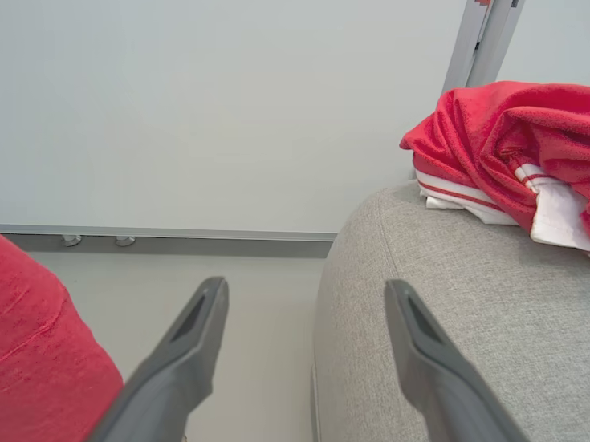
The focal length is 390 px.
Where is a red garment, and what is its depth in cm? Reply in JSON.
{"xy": [575, 131], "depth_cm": 23.9}
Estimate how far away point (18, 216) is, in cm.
71.1
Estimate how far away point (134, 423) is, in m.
0.066
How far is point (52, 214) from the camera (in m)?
0.715
